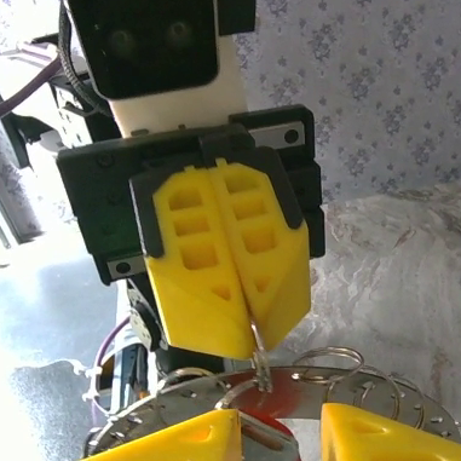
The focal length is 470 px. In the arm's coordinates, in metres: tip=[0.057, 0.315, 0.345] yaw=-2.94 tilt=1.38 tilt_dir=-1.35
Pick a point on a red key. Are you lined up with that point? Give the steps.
Red key: pixel (272, 459)
Spot straight below the gripper: below the image
Error right in the image ≈ -0.005 m
Error up in the image ≈ 0.015 m
Image right, in the arm's axes = (cos(yaw), sin(yaw)) = (cos(-2.94), sin(-2.94)) = (-0.980, -0.200)
Image up, in the arm's axes = (-sin(yaw), cos(yaw)) = (0.200, -0.980)
Move = error right × image right + error up × image up = -0.005 × (-0.980, -0.200) + 0.015 × (0.200, -0.980) = (0.008, -0.014) m
Goal = tip + move = (0.057, 0.315) + (0.008, -0.014) = (0.065, 0.301) m
Length of the move = √(0.008² + (-0.014)²) = 0.016 m
Lined up (within 0.02 m)? 0.016 < 0.02, so yes
